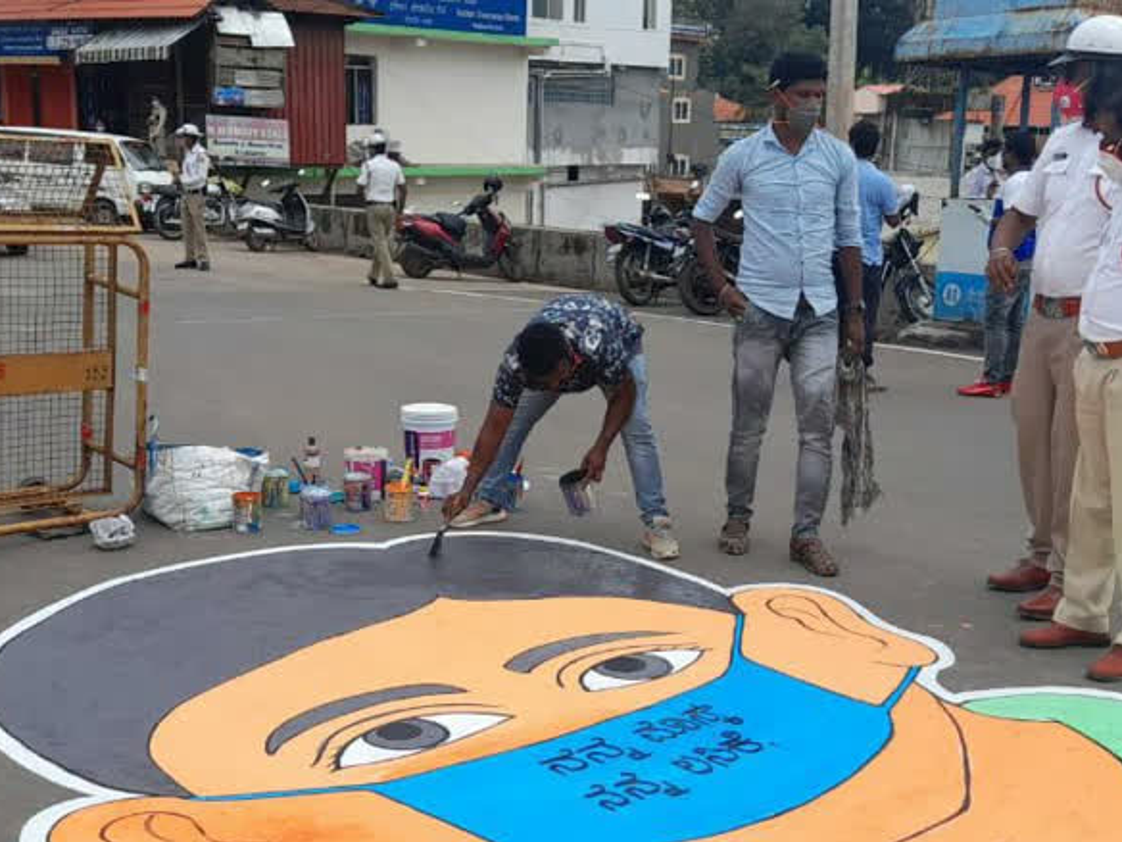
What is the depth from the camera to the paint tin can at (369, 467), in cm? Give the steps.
Opposite edges: (374, 446), (375, 496)
True size parallel to the image plane ≈ 23.8 cm
Apparent size = √((375 − 374)² + (496 − 446)²) = 50 px
Focal length ≈ 1440 px
Distance from the camera = focal length × true size ÷ apparent size = 1440 × 23.8 ÷ 50 = 685.4 cm
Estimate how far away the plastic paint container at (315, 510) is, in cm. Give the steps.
Opposite edges: (315, 484), (315, 531)
True size parallel to the image plane ≈ 20.7 cm
Apparent size = 531 − 484 = 47 px
Distance from the camera = focal length × true size ÷ apparent size = 1440 × 20.7 ÷ 47 = 634.2 cm
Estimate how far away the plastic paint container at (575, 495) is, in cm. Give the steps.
Opposite edges: (569, 470), (586, 514)
True size parallel to the image plane ≈ 19.8 cm
Apparent size = √((586 − 569)² + (514 − 470)²) = 47 px
Distance from the camera = focal length × true size ÷ apparent size = 1440 × 19.8 ÷ 47 = 606.6 cm
